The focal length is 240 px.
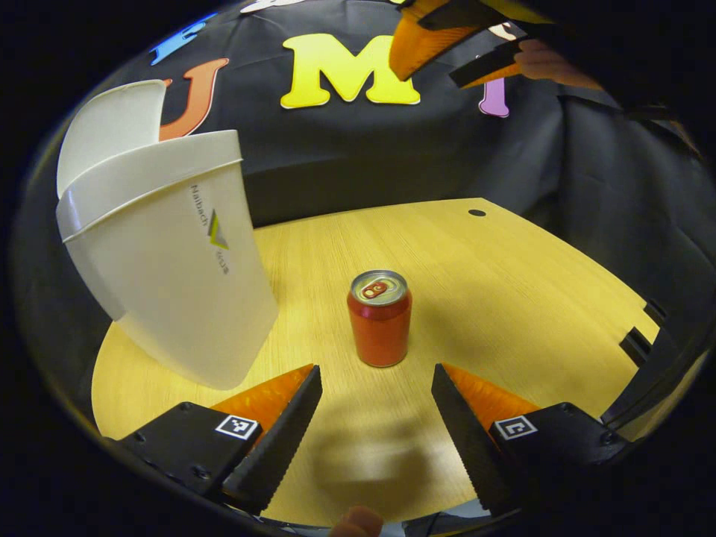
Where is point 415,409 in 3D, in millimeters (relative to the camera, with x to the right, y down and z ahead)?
(57, 171, 207)

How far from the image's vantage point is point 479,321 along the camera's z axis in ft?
0.987

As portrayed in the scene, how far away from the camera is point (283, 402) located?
0.316ft

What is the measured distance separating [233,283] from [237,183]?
116 mm

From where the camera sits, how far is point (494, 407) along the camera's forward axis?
0.079 meters

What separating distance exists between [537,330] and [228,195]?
1.431ft

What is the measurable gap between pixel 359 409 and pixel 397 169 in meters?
0.598

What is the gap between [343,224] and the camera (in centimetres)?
58.1

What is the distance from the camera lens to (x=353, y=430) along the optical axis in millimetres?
192

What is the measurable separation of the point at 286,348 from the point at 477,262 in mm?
380

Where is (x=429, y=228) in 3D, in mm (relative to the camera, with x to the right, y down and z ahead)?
(169, -110, 546)

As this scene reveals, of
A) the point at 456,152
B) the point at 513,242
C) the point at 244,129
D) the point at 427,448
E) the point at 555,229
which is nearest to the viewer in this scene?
the point at 427,448

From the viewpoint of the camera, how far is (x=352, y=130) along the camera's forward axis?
0.473 m

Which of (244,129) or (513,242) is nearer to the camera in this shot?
(244,129)

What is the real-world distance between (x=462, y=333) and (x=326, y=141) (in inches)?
20.47

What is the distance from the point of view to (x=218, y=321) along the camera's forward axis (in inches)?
7.91

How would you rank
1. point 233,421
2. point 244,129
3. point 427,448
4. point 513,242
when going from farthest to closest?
point 513,242 > point 244,129 > point 427,448 > point 233,421

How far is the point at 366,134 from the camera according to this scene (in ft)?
1.597

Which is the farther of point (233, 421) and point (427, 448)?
point (427, 448)

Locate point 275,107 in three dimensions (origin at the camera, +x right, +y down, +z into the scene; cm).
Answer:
(-19.7, -40.8, 39.4)

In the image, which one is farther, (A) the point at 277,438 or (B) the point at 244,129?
(B) the point at 244,129

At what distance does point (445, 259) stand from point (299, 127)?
1.503 ft

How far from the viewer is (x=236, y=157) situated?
0.633 ft
